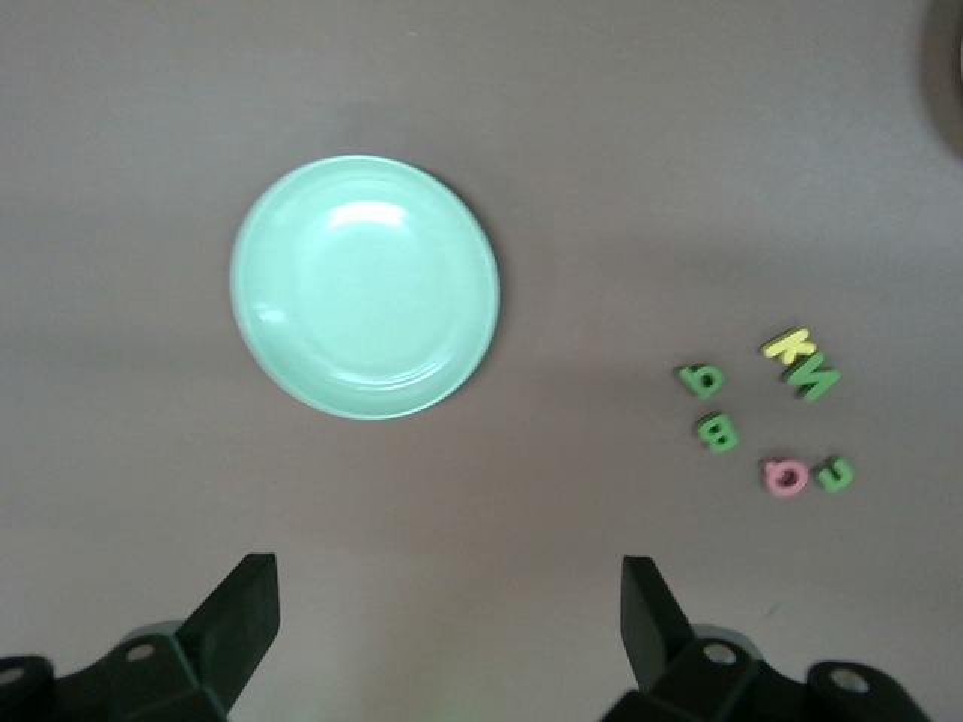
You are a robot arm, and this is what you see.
1. Can I get the width of the green plate?
7.9 inches
2. what depth is the green plate at
17.9 inches
3. Estimate the camera's range to the green letter seen at (716,432).
18.9 inches
4. Measure how far the green letter seen at (716,432) and the green plate seen at (366,274) are from each other.
12.3 inches
